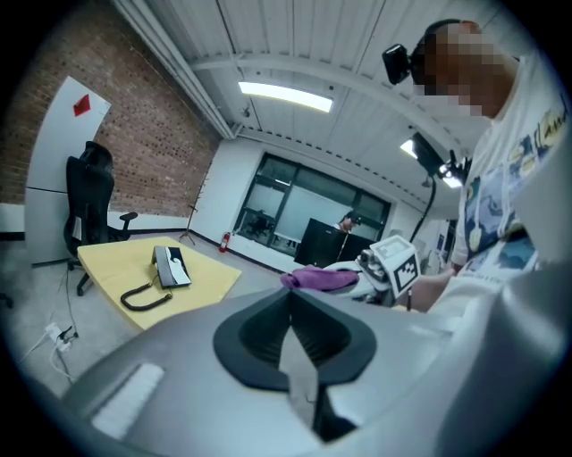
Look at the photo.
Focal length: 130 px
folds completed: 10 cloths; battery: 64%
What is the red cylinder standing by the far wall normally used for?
It looks like a fire extinguisher, which is used for putting out small fires.

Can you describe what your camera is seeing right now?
I see a fisheye view of a room with a brick wall, a yellow table, a black office chair, some purple cloth, and a person standing on the right, with my gripper in the foreground.

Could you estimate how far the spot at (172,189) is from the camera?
201 centimetres.

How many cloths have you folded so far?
10 cloths.

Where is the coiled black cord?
It's on the yellow table, next to the dark object with a white face.

